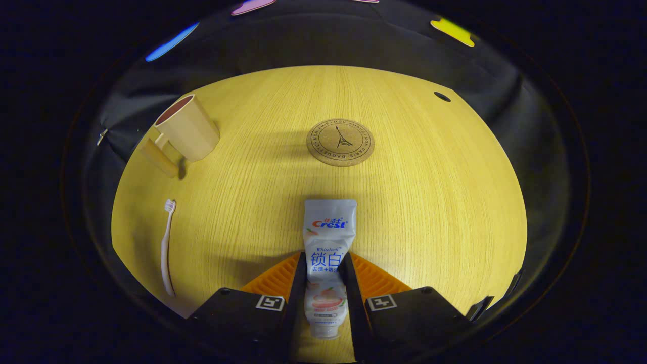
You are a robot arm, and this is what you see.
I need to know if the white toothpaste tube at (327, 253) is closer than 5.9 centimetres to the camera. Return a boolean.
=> False
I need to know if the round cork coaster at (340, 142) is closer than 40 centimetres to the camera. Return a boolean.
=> True
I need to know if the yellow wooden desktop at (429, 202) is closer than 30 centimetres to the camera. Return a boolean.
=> True
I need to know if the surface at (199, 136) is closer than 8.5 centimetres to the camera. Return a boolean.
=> False
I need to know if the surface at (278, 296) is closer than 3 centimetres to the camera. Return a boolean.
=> False
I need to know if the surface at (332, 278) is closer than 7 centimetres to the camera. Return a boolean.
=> False
